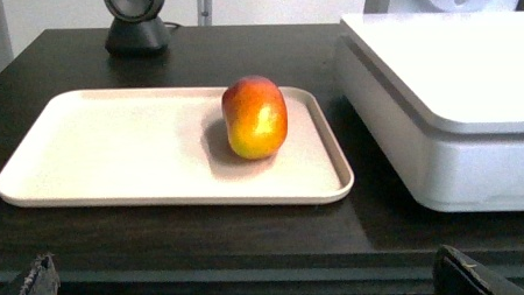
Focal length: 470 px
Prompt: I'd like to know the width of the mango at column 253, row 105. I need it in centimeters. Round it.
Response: About 6 centimeters.

